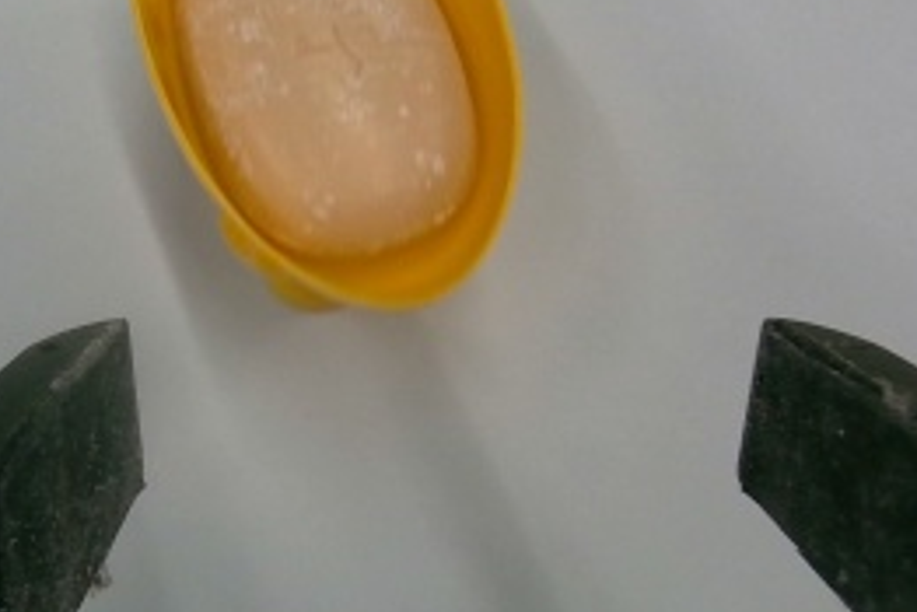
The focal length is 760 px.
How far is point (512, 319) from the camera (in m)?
0.19
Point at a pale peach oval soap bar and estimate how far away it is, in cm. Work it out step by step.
Position in the image: (323, 68)
Endpoints: (201, 114), (450, 31)
Size in pixels = √((450 - 201)² + (114 - 31)²) = 262 px
Real size ≈ 5.5 cm
Depth = focal length · real size / size in pixels = 760 · 5.5 / 262 = 16.0 cm
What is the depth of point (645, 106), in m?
0.21
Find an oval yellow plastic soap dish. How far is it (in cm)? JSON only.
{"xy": [393, 278], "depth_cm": 15.2}
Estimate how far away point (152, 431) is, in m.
0.18
